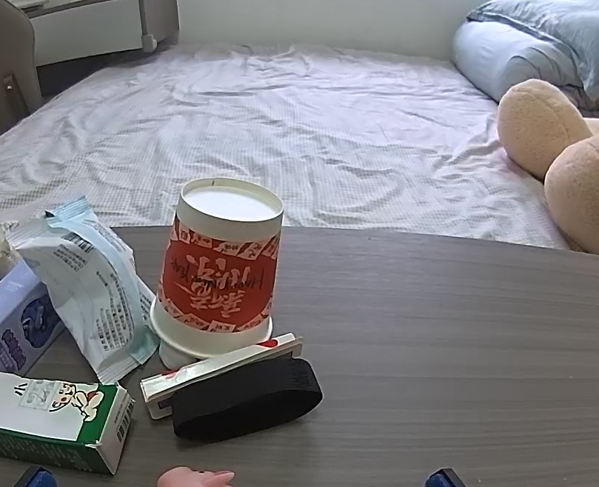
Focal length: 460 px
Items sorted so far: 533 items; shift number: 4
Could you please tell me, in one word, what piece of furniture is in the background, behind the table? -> Bed
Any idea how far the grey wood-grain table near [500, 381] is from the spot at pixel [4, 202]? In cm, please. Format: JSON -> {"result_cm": 69.3}
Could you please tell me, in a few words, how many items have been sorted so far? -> 533 items
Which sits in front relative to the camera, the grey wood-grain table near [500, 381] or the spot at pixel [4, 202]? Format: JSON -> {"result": "grey wood-grain table near [500, 381]"}
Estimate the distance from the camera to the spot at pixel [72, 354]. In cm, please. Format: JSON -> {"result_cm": 24.6}
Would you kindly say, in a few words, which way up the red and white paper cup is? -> Upside down
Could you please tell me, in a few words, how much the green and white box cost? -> Can't tell from the photo
